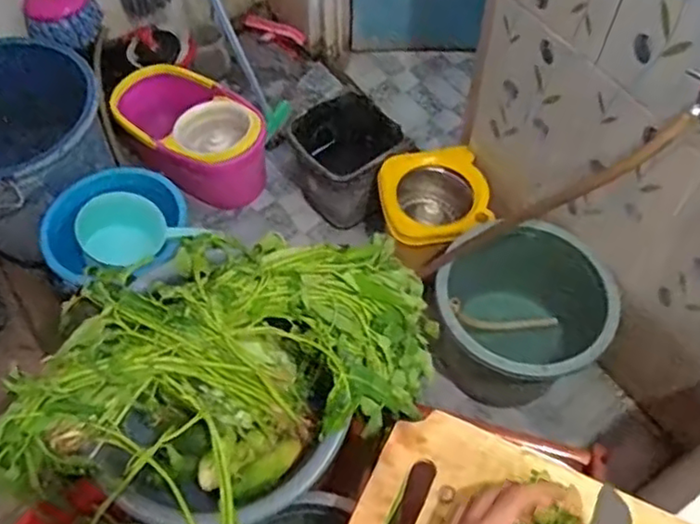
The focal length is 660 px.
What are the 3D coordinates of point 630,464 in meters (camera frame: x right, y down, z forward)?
(0.601, 0.435, 1.413)

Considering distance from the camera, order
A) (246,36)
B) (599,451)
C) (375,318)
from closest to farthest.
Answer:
(375,318) → (599,451) → (246,36)

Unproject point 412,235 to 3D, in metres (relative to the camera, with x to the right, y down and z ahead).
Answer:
(0.146, -0.062, 1.547)

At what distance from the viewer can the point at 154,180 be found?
4.877 feet

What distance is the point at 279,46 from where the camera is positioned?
217.4 centimetres

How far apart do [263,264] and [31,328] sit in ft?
3.41

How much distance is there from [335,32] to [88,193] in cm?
96.7

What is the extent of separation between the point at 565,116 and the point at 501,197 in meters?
0.31

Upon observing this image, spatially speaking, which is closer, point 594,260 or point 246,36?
point 594,260

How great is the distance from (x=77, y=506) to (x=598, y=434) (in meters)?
1.13

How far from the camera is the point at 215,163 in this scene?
5.657ft

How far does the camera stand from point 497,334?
149.3 cm

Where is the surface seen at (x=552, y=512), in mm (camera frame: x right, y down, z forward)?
(183, 227, 595)

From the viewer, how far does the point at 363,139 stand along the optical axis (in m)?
1.63

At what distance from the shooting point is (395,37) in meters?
2.06

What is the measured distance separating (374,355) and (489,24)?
2.793 ft

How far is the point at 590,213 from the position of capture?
125.3cm

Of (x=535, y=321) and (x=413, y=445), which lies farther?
(x=535, y=321)

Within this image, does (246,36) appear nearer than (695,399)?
No

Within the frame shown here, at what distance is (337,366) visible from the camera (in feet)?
2.32

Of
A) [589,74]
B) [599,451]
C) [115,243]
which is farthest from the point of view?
[115,243]

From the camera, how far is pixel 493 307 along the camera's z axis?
1481 mm

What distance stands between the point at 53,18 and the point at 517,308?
1.39 meters
